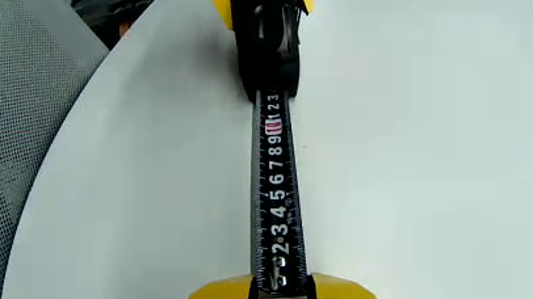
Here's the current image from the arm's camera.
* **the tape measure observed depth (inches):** 5.2
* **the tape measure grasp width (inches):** 0.9
